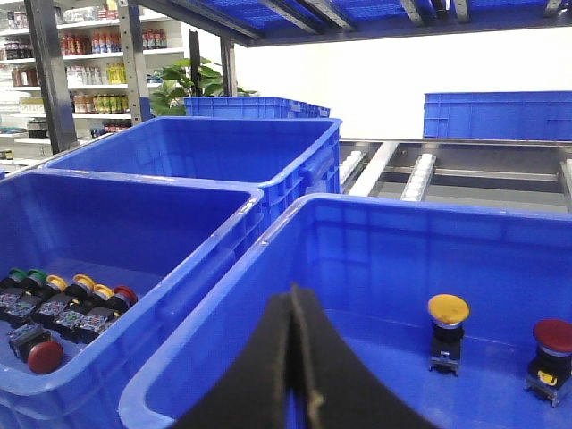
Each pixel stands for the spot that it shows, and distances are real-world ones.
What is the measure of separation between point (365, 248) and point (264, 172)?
1.425 ft

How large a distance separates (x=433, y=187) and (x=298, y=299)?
1.044 meters

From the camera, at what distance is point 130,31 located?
1.576m

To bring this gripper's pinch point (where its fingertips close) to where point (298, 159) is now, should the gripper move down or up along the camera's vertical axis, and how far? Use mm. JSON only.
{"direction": "up", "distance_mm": 97}

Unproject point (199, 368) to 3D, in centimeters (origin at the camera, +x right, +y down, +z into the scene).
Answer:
(-6.2, 12.1, 32.6)

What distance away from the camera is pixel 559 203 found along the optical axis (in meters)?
0.942

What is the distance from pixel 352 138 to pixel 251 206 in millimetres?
746

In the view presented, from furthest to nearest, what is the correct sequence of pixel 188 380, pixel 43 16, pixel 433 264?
pixel 43 16, pixel 433 264, pixel 188 380

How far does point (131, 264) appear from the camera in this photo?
2.245 feet

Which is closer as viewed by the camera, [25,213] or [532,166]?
[25,213]

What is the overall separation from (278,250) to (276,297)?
0.336m

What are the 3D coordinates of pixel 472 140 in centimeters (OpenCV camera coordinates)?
(46.4, -15.6, 108.8)

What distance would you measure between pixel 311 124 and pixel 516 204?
49.1 centimetres

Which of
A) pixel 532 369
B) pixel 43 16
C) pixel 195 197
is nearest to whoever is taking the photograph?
pixel 532 369

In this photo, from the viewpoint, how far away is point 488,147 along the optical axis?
1.056m

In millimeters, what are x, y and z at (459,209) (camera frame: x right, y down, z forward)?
(177, 5, 444)

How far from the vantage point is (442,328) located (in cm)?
43.6

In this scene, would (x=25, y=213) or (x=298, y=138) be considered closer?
(x=25, y=213)

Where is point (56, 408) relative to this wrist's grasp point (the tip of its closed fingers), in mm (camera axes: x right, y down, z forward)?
(-153, 103, 177)

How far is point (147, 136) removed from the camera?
0.923 metres

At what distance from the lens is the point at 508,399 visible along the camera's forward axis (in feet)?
1.402

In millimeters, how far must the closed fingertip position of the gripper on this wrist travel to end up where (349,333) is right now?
432

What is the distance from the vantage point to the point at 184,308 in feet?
1.267

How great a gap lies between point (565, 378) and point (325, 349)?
1.399 ft

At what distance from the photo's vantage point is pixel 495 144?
1051mm

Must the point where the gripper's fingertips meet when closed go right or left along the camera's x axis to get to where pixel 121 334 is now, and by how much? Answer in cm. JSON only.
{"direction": "left", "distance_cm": 12.3}

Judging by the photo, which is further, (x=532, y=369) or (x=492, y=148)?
(x=492, y=148)
